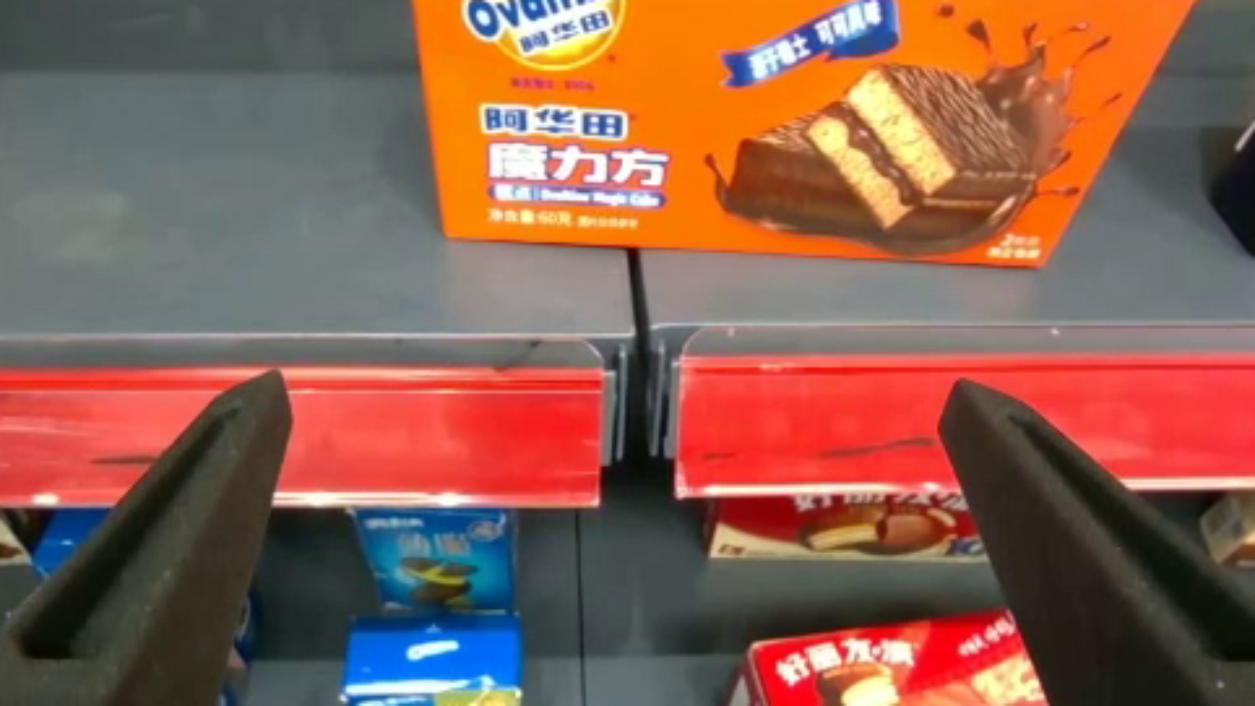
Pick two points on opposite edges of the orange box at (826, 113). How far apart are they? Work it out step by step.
Actual span ≈ 17.0 cm
Endpoints: (430, 113), (1128, 113)
Span in pixels = 1128 - 430 = 698 px
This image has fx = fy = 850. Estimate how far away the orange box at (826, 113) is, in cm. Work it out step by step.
Depth = focal length × actual span / span in pixels = 850 × 17.0 / 698 = 20.7 cm
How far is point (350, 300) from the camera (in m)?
0.237
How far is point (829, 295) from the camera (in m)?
0.235
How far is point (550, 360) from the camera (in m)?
0.226
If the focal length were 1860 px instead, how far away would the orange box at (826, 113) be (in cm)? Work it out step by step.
Depth = focal length × actual span / span in pixels = 1860 × 17.0 / 698 = 45.3 cm
